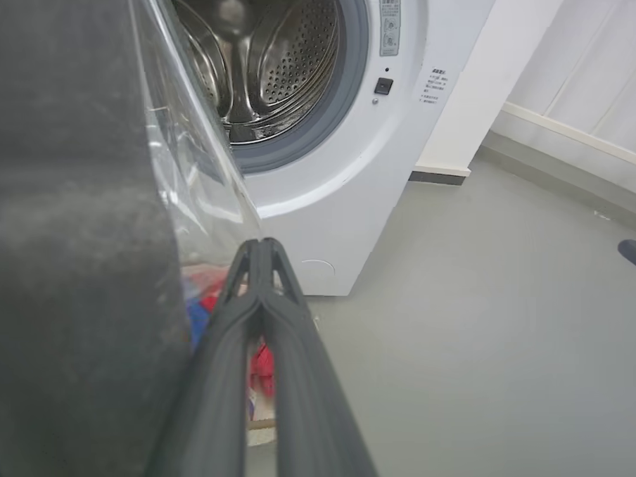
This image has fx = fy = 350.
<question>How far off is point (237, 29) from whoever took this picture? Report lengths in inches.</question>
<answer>28 inches</answer>
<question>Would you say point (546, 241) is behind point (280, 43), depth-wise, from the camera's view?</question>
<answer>yes</answer>
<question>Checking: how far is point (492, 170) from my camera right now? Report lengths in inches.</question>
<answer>65 inches</answer>
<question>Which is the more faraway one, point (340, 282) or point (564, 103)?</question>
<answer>point (564, 103)</answer>
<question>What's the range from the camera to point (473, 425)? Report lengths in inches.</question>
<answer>27 inches</answer>
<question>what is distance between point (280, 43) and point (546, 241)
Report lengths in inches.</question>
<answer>43 inches</answer>
